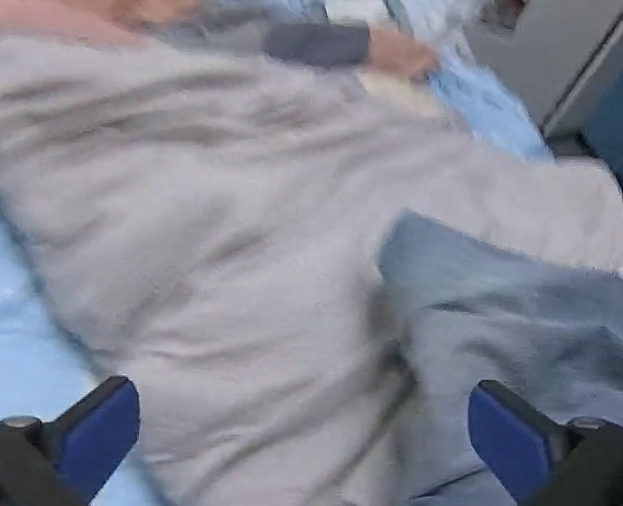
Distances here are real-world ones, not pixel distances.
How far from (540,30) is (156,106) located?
133.2cm

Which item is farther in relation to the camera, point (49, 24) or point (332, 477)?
point (49, 24)

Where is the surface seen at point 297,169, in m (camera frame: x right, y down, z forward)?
(-0.011, -0.065, 0.484)

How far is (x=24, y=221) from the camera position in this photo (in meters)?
0.47

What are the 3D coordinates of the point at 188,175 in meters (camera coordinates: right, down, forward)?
(-0.094, -0.059, 0.469)

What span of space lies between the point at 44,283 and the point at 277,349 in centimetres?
20.8

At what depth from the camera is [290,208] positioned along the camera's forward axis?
45.4 centimetres

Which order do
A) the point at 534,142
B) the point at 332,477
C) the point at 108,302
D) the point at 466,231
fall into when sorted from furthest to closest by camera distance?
the point at 534,142 > the point at 466,231 > the point at 108,302 > the point at 332,477

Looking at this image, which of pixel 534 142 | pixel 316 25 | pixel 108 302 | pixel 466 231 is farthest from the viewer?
pixel 534 142

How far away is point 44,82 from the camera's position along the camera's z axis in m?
0.51

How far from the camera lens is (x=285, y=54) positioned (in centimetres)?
71.2

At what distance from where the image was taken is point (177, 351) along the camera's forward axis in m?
0.40

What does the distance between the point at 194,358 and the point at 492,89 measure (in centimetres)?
77.7

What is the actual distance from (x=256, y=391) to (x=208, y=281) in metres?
0.08

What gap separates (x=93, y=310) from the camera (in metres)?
0.43

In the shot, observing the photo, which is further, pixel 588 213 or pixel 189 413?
pixel 588 213

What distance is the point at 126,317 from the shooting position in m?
0.42

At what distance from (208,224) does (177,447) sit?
0.512ft

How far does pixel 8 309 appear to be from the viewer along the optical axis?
48.0 centimetres

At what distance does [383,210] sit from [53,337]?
0.29 metres

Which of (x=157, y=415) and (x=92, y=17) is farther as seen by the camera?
(x=92, y=17)

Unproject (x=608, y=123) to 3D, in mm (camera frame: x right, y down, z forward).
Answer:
(964, -415, 1829)

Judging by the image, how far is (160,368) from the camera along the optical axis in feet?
1.31
